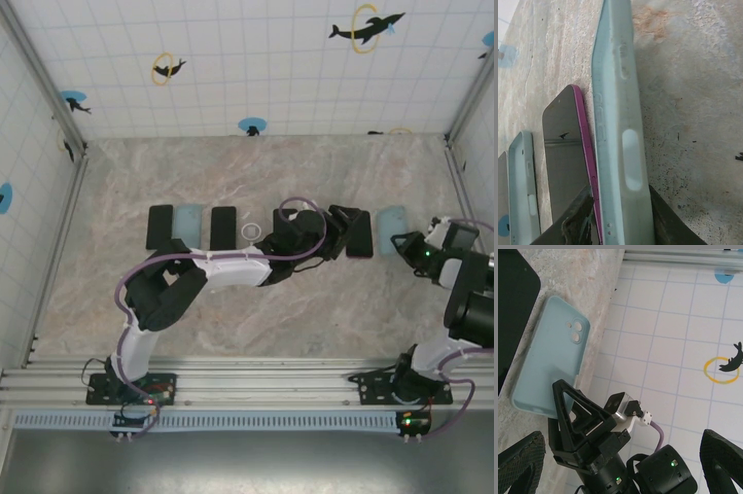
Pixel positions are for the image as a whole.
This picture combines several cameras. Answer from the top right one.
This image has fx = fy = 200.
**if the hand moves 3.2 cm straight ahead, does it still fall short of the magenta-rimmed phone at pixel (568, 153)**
yep

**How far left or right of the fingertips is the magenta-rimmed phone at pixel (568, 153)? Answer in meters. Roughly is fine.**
left by 0.04 m

